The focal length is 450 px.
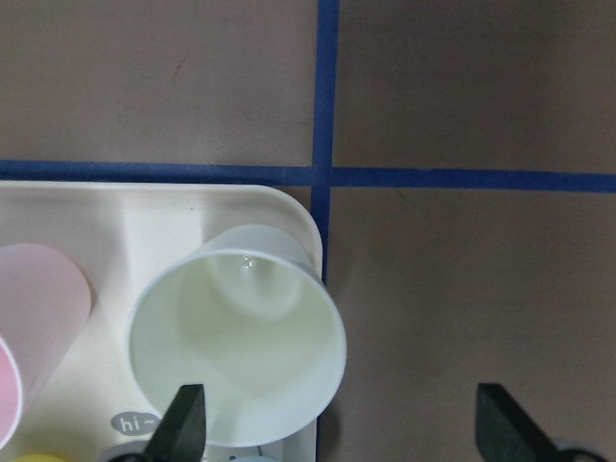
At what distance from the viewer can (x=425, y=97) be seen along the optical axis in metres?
0.22

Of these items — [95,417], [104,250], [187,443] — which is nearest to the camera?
[187,443]

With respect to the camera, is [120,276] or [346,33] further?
[120,276]

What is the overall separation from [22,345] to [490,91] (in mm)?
230

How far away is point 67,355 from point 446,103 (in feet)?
0.79

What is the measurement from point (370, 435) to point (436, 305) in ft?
0.29

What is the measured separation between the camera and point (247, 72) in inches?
8.41

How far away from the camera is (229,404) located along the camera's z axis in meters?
0.19

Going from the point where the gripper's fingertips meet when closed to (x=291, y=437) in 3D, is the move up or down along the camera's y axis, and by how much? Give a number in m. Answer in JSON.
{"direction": "down", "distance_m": 0.062}

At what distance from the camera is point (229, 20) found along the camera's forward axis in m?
0.21

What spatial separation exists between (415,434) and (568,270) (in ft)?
0.42

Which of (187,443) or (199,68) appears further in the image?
(199,68)

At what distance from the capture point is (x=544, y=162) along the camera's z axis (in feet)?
0.75

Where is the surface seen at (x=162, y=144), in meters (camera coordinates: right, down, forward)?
(-0.073, -0.044, 0.221)

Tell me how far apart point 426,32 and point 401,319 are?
0.485ft

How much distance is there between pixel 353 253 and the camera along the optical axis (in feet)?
0.78

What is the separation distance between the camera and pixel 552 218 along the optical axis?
23.7 cm

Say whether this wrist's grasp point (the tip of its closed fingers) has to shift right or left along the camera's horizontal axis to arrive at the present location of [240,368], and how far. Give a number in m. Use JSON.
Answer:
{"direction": "left", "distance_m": 0.046}

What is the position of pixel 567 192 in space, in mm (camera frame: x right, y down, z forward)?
(135, -21, 234)

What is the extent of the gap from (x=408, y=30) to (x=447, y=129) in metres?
0.05

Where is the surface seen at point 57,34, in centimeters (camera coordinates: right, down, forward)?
(-11.8, -9.2, 20.7)

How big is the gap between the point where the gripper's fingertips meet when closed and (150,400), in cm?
7.1

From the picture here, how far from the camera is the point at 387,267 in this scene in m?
0.24

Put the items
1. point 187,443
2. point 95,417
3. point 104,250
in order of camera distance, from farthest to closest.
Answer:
point 95,417 → point 104,250 → point 187,443

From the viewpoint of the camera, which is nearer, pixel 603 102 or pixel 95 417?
pixel 603 102

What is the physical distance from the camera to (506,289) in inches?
9.68

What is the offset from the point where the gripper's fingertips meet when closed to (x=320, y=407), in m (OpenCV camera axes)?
(-0.008, 0.008, 0.008)
